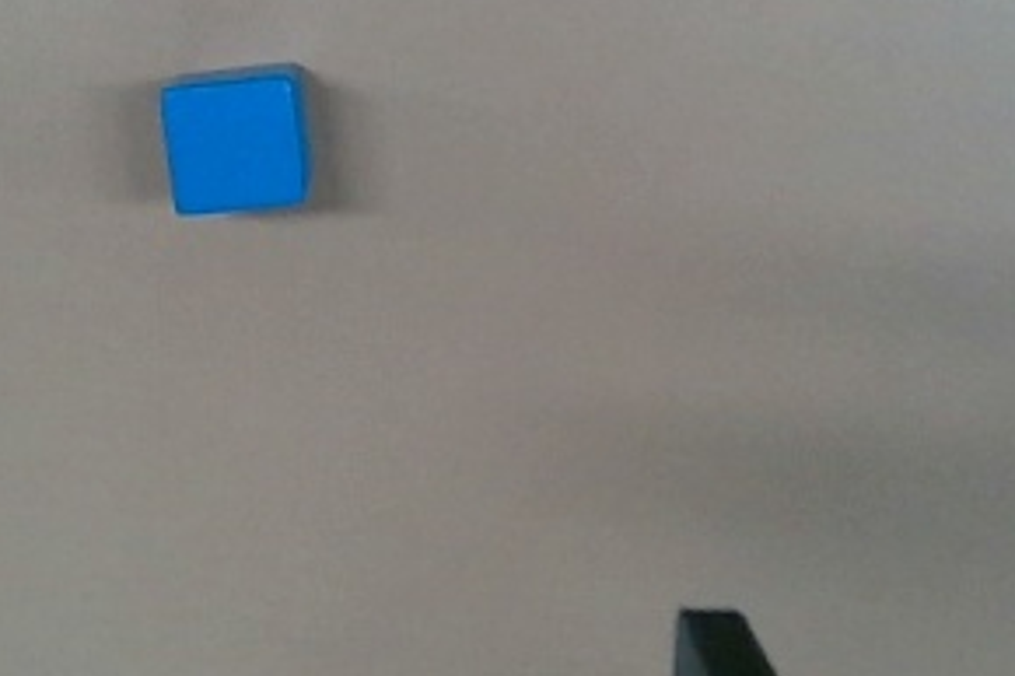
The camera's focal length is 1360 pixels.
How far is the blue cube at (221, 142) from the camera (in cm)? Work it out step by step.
True span ≈ 5.5 cm
Edges: (165, 148), (311, 134)
Span in pixels = √((311 - 165)² + (148 - 134)²) = 147 px
Depth = focal length × true span / span in pixels = 1360 × 5.5 / 147 = 50.9 cm
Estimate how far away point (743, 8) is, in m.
0.54
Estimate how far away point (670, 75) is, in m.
0.54
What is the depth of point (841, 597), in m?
0.58
